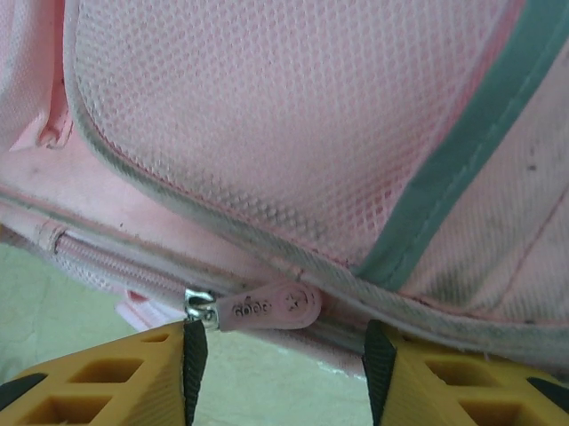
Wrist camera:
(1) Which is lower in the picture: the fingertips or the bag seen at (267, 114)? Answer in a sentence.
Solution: In the picture, the fingertips appear lower than the bag seen at (267, 114).
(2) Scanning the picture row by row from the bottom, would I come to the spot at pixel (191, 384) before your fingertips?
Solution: Yes.
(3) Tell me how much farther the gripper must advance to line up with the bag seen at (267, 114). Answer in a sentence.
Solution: Looking down the gripper's axis, the fingertips are behind the bag seen at (267, 114) by 0.8 cm.
